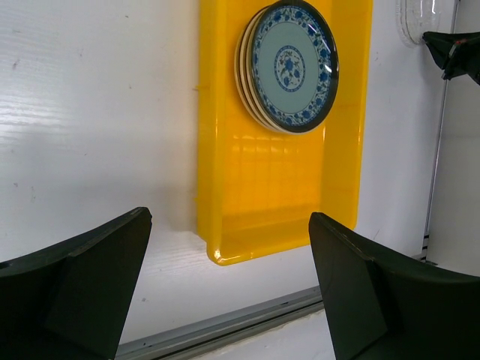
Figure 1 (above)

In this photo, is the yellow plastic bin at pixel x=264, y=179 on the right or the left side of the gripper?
Right
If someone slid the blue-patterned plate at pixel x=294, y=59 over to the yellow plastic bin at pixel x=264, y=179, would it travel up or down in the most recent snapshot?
Down
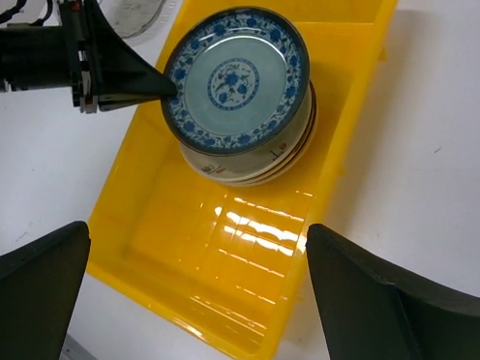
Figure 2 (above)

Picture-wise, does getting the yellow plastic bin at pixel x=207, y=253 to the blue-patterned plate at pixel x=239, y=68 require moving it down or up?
Up
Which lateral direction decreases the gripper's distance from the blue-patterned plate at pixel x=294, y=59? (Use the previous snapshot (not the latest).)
Right
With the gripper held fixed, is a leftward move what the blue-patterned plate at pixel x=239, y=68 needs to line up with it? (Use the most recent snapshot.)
Yes
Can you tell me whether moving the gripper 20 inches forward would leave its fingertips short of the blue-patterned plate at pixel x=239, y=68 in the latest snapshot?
No
